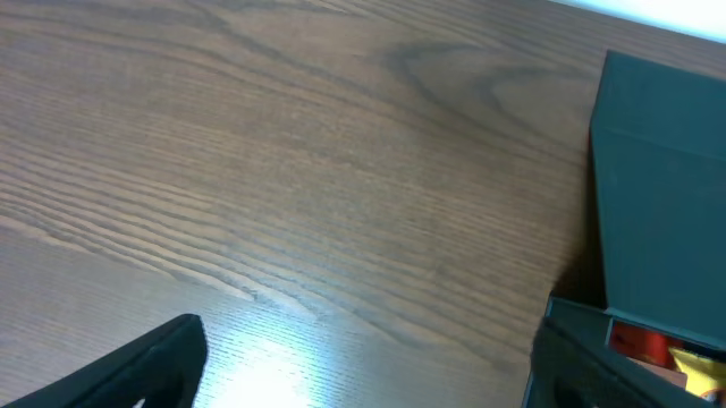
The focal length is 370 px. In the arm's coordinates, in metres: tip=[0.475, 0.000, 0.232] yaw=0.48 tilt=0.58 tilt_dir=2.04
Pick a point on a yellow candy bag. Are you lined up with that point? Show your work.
Yellow candy bag: pixel (705, 370)
Where the gripper would land: (361, 274)
Gap right in the picture ≈ 0.271 m
Gap up in the picture ≈ -0.069 m
Picture right, in the arm's axes = (cos(yaw), sin(yaw)) = (cos(0.48), sin(0.48)) = (0.887, 0.462)
Picture up, in the arm's axes = (-sin(yaw), cos(yaw)) = (-0.462, 0.887)
Move = gap right × picture right + gap up × picture up = 0.271 × (0.887, 0.462) + (-0.069) × (-0.462, 0.887) = (0.272, 0.064) m
Target = tip + move = (0.475, 0.000) + (0.272, 0.064) = (0.747, 0.064) m
Length of the move = √(0.272² + 0.064²) = 0.279 m
Lined up (within 0.02 m)? 0.279 ≥ 0.02, so no
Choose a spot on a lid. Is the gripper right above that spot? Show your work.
Lid: pixel (659, 117)
Where the gripper would land: (361, 274)
Gap right in the picture ≈ 0.280 m
Gap up in the picture ≈ 0.150 m
Picture right, in the arm's axes = (cos(yaw), sin(yaw)) = (cos(0.48), sin(0.48)) = (0.887, 0.462)
Picture up, in the arm's axes = (-sin(yaw), cos(yaw)) = (-0.462, 0.887)
Move = gap right × picture right + gap up × picture up = 0.280 × (0.887, 0.462) + 0.150 × (-0.462, 0.887) = (0.179, 0.262) m
Target = tip + move = (0.475, 0.000) + (0.179, 0.262) = (0.654, 0.262) m
Length of the move = √(0.179² + 0.262²) = 0.317 m
Lined up (within 0.02 m)? 0.317 ≥ 0.02, so no
